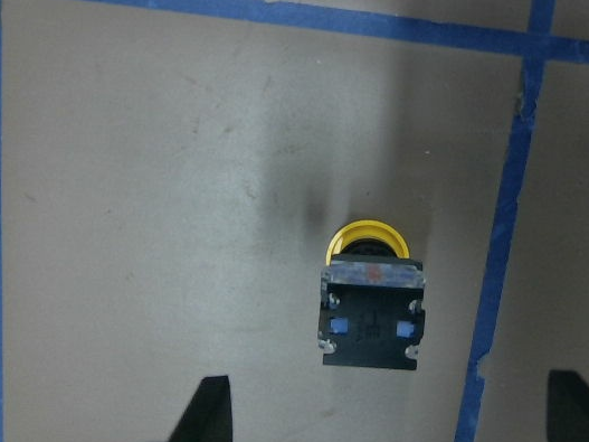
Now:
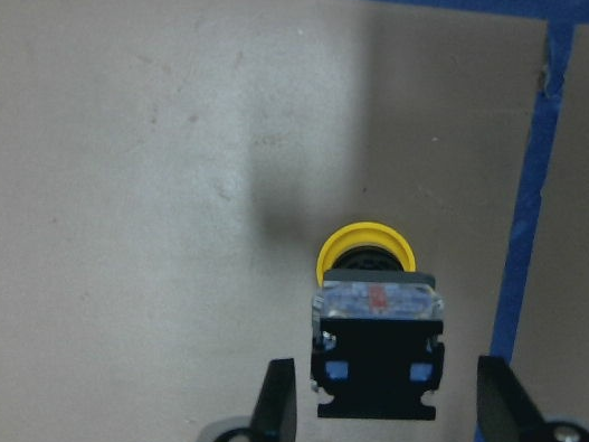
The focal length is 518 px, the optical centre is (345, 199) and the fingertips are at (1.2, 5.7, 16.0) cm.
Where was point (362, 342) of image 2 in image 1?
[360, 304]
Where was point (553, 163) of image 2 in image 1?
[528, 176]
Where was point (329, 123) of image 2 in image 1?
[339, 137]
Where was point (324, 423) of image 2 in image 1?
[327, 396]
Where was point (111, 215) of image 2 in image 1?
[156, 208]
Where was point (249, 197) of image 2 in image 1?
[271, 196]
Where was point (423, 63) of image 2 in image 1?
[418, 89]
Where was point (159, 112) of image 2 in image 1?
[200, 124]
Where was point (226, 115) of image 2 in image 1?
[255, 128]
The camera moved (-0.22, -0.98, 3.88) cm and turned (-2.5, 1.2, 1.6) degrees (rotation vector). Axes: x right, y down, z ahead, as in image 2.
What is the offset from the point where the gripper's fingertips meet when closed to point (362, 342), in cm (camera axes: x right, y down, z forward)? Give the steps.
Same point in image 1: (360, 304)
Lens distortion: small
Corrected for the turn = (360, 304) rotated by (2.5, -1.2, -1.6) degrees = (352, 280)
Disparity in y = 280 - 342 = -62 px
Pixels from centre = 280 - 199 = 81 px
Depth = (focal length × move down - pixels from centre × move ahead) / disparity = (518 × (-0.98) - 81 × 3.88) / (-62) = (-507.64 - 314.28) / (-62) = -821.92 / (-62) = 13.3 cm
Right of the camera = (x - centre x) × depth / focal length = (362 - 345) × 13.3 / 518 = 0.4 cm
Down from the camera = (y - centre y) × depth / focal length = (342 - 199) × 13.3 / 518 = 3.7 cm
Offset = (right, down, depth) - fingertips = (0.4, 3.7, 13.3) - (1.2, 5.7, 16.0) = (-0.8, -2.0, -2.7) cm
Between the fingers? no
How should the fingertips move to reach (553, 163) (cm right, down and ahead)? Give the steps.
Same point in image 1: (528, 176)
Lens distortion: small
Corrected for the turn = (528, 176) rotated by (2.5, -1.2, -1.6) degrees = (515, 149)
Disparity in x = 515 - 553 = -38 px
Pixels from centre = 515 - 345 = 170 px
Depth = (focal length × move right - pixels from centre × move ahead) / disparity = (518 × (-0.22) - 170 × 3.88) / (-38) = (-113.96 - 659.6) / (-38) = -773.56 / (-38) = 20.4 cm
Right of the camera = (x - centre x) × depth / focal length = (553 - 345) × 20.4 / 518 = 8.2 cm
Down from the camera = (y - centre y) × depth / focal length = (163 - 199) × 20.4 / 518 = -1.4 cm
Offset = (right, down, depth) - fingertips = (8.2, -1.4, 20.4) - (1.2, 5.7, 16.0) = (7.0, -7.1, 4.4) cm
Between the fingers? no
